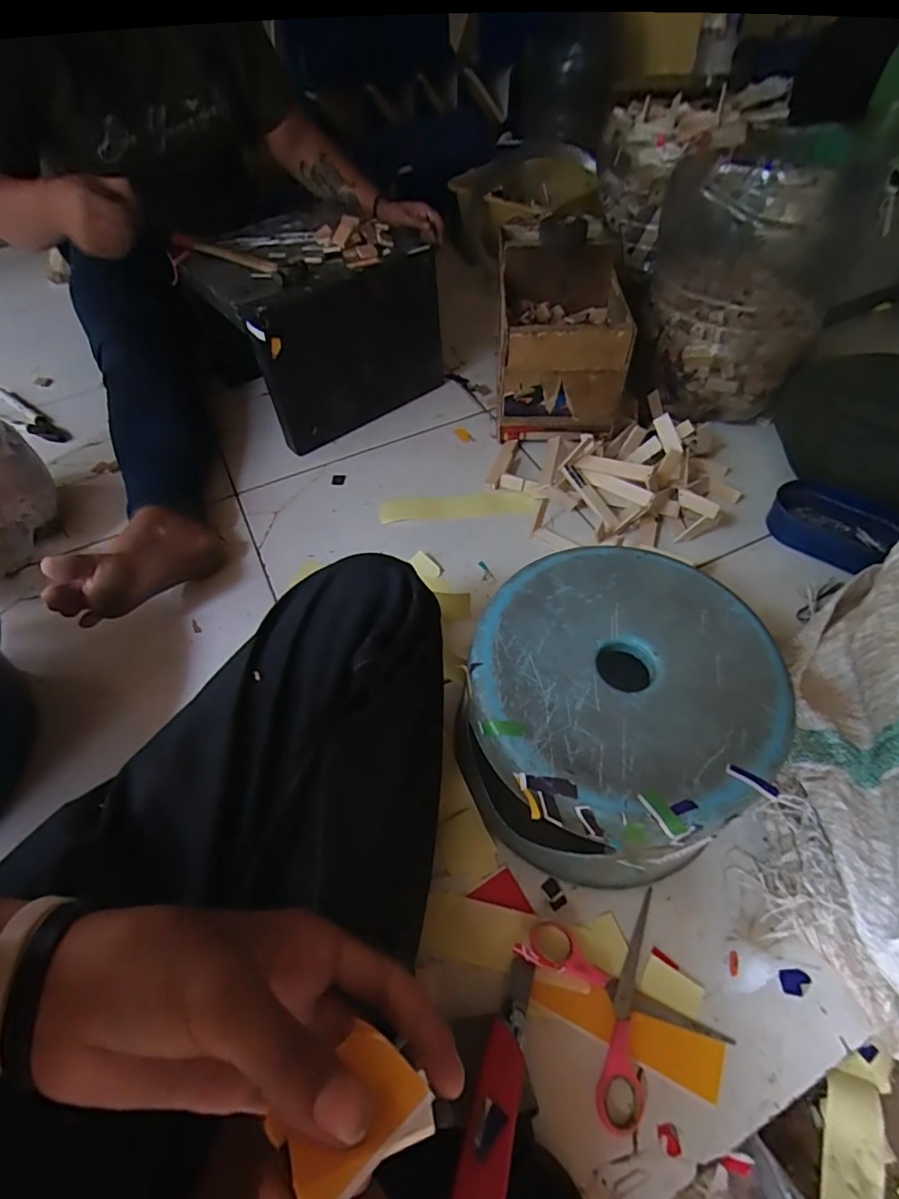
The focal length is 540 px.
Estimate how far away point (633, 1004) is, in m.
0.404
